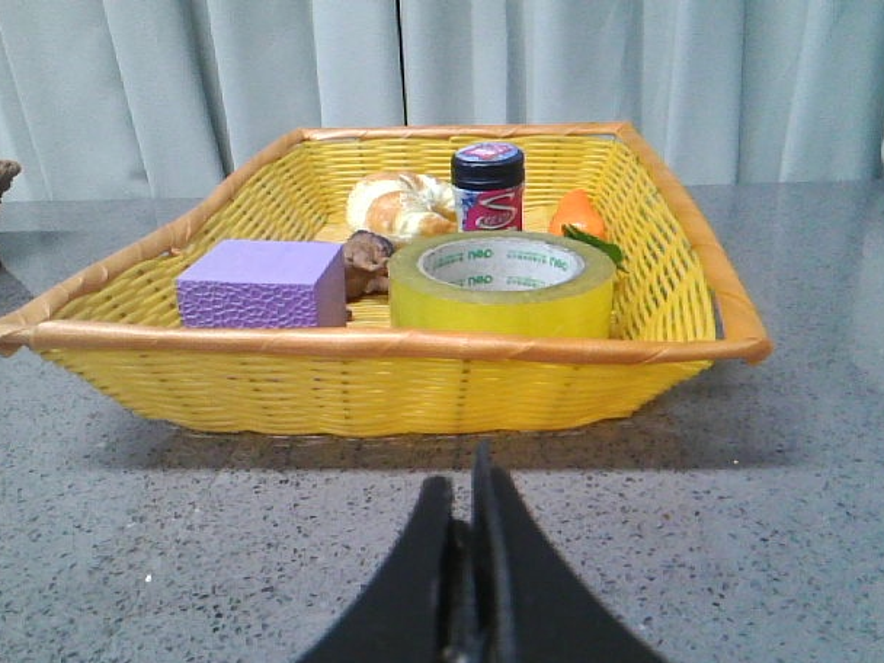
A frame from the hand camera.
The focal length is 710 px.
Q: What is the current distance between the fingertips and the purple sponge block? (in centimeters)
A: about 22.9 cm
